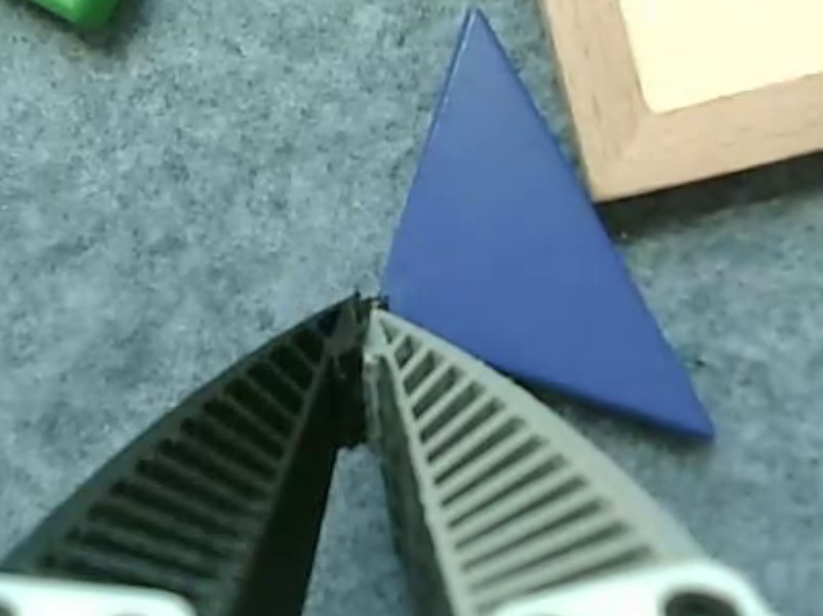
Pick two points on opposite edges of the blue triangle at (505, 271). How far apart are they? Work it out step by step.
Actual span ≈ 2.8 cm
Edges: (416, 321), (597, 220)
Apparent span = √((597 - 416)² + (321 - 220)²) = 207 px
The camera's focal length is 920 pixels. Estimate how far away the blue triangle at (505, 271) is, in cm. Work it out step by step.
Depth = focal length · actual span / apparent span = 920 · 2.8 / 207 = 12.4 cm
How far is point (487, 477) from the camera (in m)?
0.09
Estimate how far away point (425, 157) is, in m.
0.13
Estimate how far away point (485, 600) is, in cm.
7.7
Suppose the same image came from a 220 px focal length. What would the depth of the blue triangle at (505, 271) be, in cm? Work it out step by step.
Depth = focal length · actual span / apparent span = 220 · 2.8 / 207 = 3.0 cm
